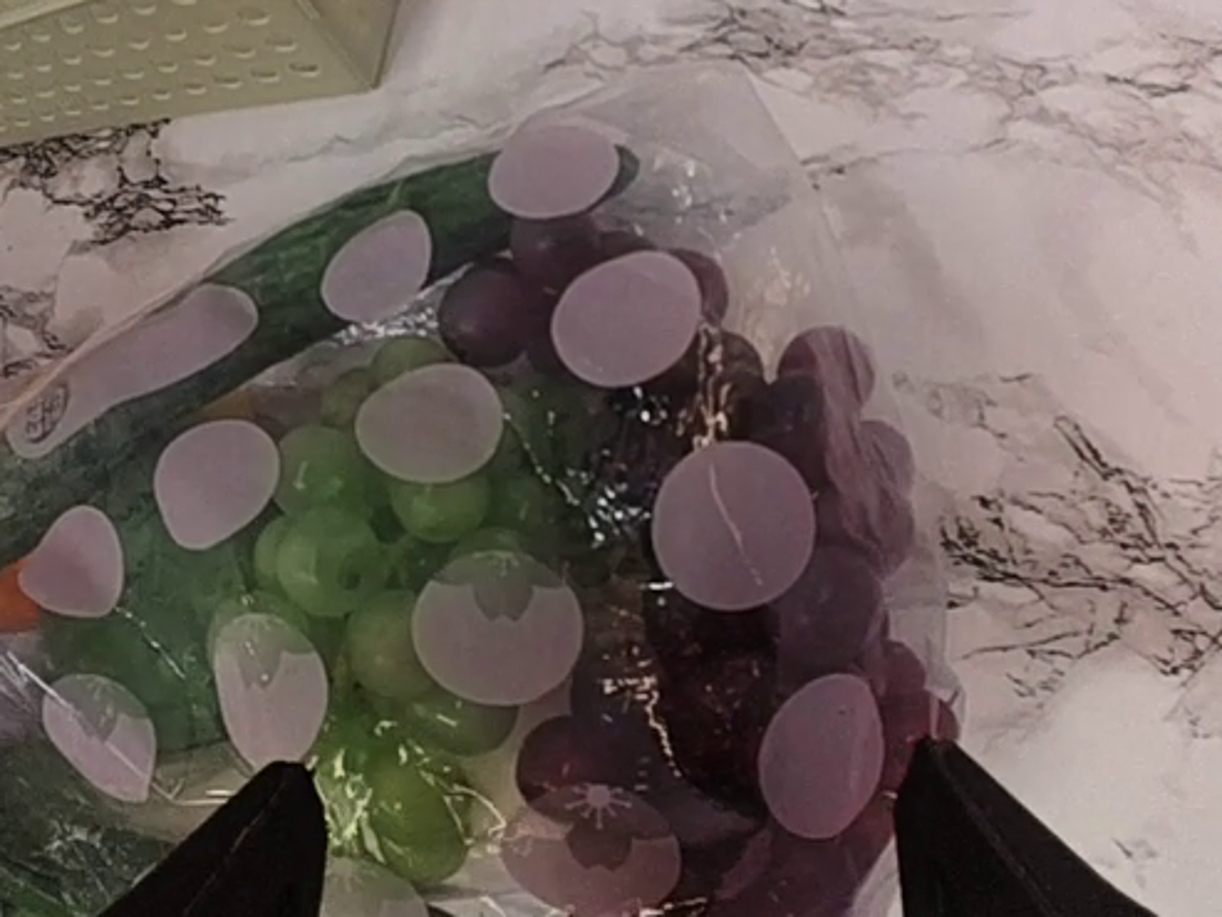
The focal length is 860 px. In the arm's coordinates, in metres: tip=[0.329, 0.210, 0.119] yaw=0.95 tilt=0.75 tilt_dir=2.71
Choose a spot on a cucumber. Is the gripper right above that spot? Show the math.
Cucumber: at (3, 499)
Going straight down, the gripper lands at: (652, 746)
Gap right in the picture ≈ -0.153 m
Gap up in the picture ≈ 0.042 m
Picture right, in the arm's axes = (cos(yaw), sin(yaw)) = (cos(0.95), sin(0.95)) = (0.582, 0.813)
Picture up, in the arm's axes = (-sin(yaw), cos(yaw)) = (-0.813, 0.582)
Move = gap right * picture right + gap up * picture up = -0.153 * (0.582, 0.813) + 0.042 * (-0.813, 0.582) = (-0.123, -0.100) m
Target = tip + move = (0.329, 0.210) + (-0.123, -0.100) = (0.206, 0.110) m
Length of the move = sqrt((-0.123)^2 + (-0.100)^2) = 0.159 m
Lined up (within 0.02 m)? 0.159 >= 0.02, so no
